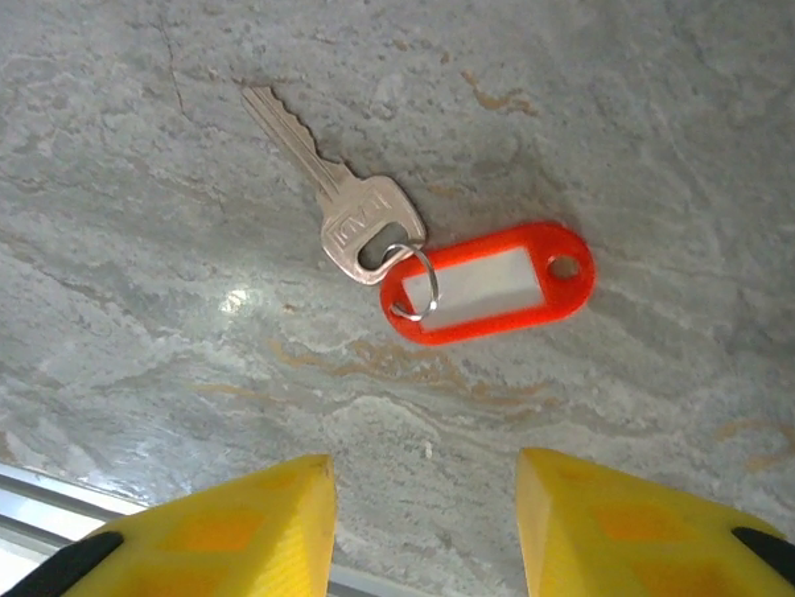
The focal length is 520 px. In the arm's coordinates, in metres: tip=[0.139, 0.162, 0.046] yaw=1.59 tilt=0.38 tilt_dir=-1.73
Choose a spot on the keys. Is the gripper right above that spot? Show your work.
Keys: at (487, 283)
Spot straight below the gripper: (478, 375)
Offset right in the image ≈ 0.001 m
Offset up in the image ≈ 0.025 m
Image right, in the arm's axes = (cos(yaw), sin(yaw)) = (cos(1.59), sin(1.59)) = (-0.019, 1.000)
Image up, in the arm's axes = (-sin(yaw), cos(yaw)) = (-1.000, -0.019)
Move = offset right * image right + offset up * image up = 0.001 * (-0.019, 1.000) + 0.025 * (-1.000, -0.019) = (-0.025, 0.001) m
Target = tip + move = (0.139, 0.162) + (-0.025, 0.001) = (0.114, 0.163) m
Distance to move = sqrt((-0.025)^2 + 0.001^2) = 0.025 m
Lined up (within 0.02 m)? 0.025 >= 0.02, so no
